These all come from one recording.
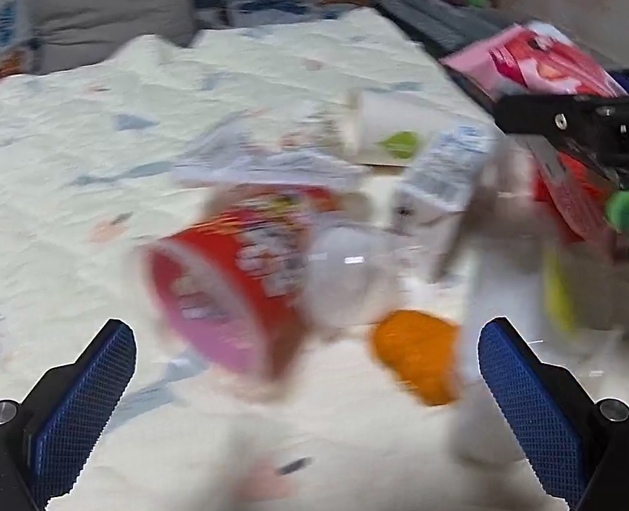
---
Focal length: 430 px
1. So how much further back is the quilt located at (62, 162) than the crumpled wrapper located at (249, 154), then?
7.6 cm
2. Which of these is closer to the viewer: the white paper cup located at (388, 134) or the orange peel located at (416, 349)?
the orange peel
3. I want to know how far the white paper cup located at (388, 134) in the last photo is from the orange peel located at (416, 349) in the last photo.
16.9 cm
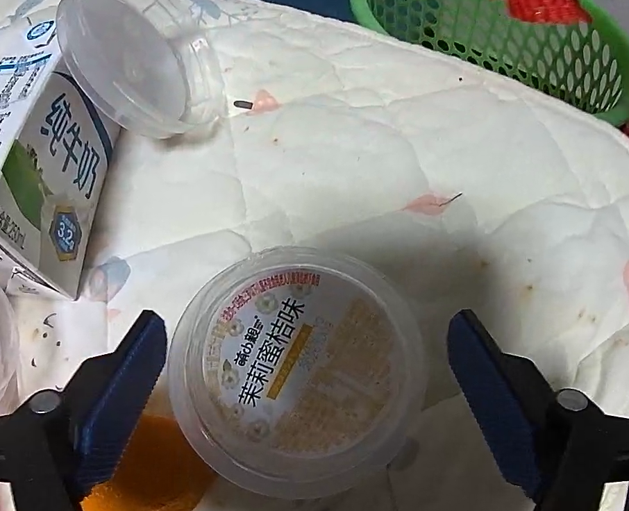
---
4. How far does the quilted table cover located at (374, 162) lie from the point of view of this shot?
18.1 cm
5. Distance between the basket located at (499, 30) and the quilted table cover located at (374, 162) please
36.6 cm
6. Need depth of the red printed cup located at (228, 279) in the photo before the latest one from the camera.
16.9 cm
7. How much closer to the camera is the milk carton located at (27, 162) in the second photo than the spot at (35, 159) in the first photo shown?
22.1 cm
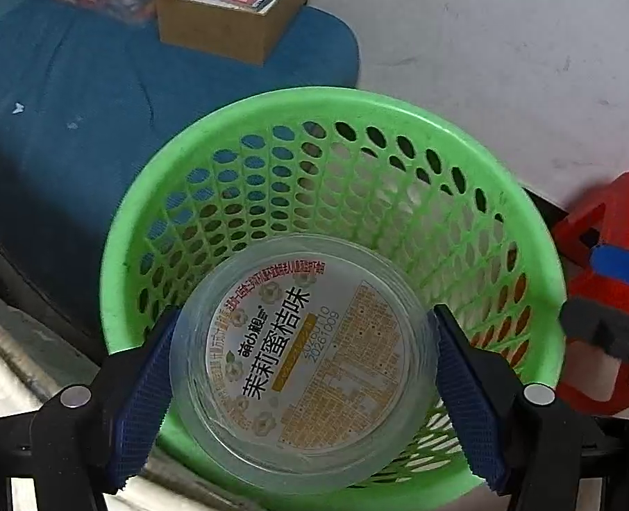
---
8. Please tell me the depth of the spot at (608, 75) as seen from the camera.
60.4 cm
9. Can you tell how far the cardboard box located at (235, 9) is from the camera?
58.5 cm
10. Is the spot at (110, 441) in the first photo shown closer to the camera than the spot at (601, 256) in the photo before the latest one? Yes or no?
no
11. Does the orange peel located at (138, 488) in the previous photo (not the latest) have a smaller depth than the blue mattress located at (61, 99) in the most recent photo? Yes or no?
yes
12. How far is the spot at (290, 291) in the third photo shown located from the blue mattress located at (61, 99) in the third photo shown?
68.8 cm
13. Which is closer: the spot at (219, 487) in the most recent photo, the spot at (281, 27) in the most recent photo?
the spot at (219, 487) in the most recent photo
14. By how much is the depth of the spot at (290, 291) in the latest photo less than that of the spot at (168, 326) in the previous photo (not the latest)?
3.7 cm
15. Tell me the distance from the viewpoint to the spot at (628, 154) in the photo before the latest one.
18.3 cm
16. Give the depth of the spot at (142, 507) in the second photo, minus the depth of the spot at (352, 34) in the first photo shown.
-46.8 cm
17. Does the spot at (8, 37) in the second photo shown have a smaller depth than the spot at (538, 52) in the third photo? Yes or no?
yes
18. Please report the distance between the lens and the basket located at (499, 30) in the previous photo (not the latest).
40.9 cm
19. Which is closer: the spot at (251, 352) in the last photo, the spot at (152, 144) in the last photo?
the spot at (251, 352) in the last photo
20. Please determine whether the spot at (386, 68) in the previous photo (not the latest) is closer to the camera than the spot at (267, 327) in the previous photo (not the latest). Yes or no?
no
